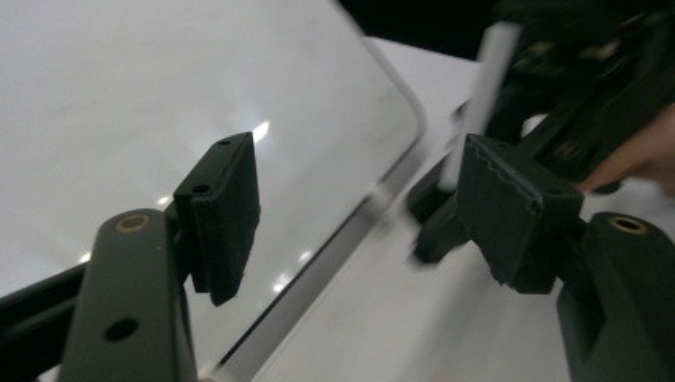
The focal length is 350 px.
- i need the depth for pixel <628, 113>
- 5.8 inches.
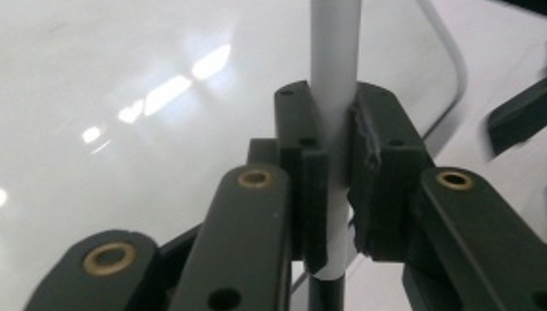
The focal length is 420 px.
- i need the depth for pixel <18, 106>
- 6.7 inches.
